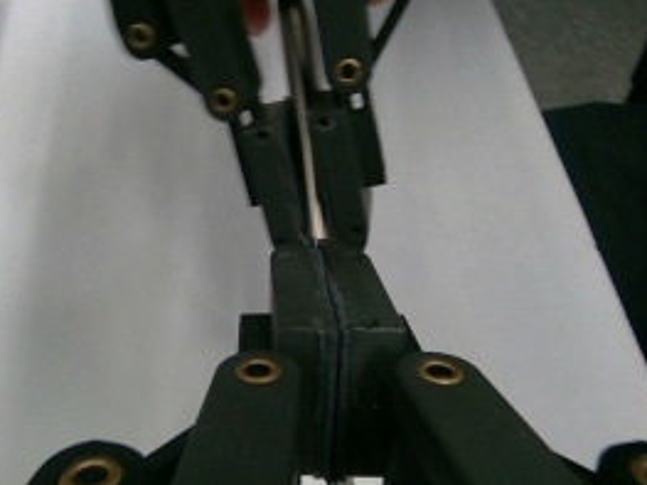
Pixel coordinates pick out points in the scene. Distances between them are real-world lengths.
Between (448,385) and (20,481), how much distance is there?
0.492 ft

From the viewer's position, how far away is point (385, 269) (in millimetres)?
192

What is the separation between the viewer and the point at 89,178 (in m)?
0.205

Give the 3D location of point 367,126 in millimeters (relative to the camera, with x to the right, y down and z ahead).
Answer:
(9, -24, 113)

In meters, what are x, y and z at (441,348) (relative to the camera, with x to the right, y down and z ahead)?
(0.038, 0.035, 0.179)

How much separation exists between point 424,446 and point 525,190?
6.54 inches

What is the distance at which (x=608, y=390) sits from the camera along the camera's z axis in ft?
0.577

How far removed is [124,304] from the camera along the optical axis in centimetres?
18.2

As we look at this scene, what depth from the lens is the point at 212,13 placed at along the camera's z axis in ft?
0.304

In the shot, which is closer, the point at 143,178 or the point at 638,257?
the point at 143,178

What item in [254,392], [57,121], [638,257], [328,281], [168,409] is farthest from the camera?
[638,257]

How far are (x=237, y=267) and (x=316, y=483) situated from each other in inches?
3.01

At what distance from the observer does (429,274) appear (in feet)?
0.628

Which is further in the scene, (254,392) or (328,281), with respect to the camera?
(328,281)

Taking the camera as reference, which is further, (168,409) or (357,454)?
(168,409)

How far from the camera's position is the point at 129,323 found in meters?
0.178

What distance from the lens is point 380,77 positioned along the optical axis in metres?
0.233

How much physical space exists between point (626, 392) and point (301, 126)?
5.39 inches

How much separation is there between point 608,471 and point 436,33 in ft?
0.731

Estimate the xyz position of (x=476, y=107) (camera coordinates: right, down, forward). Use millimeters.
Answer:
(62, -55, 227)

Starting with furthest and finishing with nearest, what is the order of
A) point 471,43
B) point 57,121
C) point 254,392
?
1. point 471,43
2. point 57,121
3. point 254,392

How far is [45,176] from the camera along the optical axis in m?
0.205

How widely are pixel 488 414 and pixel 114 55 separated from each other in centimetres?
23.3
